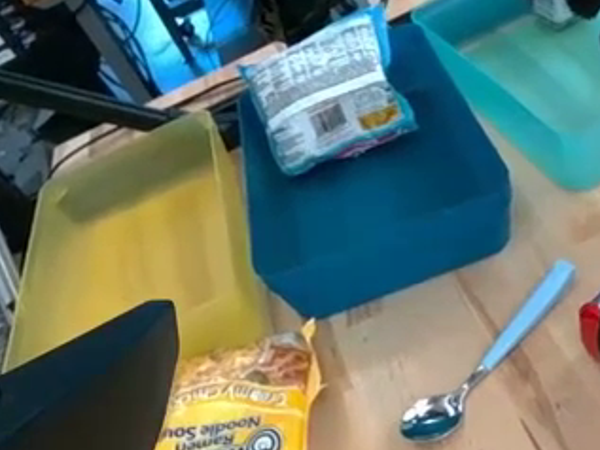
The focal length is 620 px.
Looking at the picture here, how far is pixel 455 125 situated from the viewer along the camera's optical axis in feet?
1.68

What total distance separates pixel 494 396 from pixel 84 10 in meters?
1.52

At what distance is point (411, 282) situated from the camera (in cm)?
44.3

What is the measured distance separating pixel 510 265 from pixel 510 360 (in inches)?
2.99

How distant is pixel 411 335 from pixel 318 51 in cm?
26.8

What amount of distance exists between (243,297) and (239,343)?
3.2 cm

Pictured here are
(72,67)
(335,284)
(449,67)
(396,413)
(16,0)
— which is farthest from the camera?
(72,67)

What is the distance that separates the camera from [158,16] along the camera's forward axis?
79.58 inches

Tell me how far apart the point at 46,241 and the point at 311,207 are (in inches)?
9.89

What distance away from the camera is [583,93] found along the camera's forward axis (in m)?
0.51

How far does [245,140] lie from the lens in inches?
21.22

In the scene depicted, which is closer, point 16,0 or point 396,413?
point 396,413

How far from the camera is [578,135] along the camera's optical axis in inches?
15.85

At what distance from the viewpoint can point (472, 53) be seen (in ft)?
2.00

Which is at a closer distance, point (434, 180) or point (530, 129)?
point (530, 129)

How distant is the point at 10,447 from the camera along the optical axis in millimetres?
65

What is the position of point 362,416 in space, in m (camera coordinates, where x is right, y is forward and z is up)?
(0.041, 0.394, -0.124)

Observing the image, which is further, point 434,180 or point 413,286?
point 434,180

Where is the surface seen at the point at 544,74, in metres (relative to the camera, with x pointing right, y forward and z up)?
(0.225, 0.549, 0.138)

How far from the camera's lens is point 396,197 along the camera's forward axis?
1.701 feet

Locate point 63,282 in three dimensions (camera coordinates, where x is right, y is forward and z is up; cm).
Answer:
(-21.5, 57.9, -5.3)

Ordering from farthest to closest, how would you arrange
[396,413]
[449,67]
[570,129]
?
[449,67]
[570,129]
[396,413]

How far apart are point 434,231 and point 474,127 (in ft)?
0.32
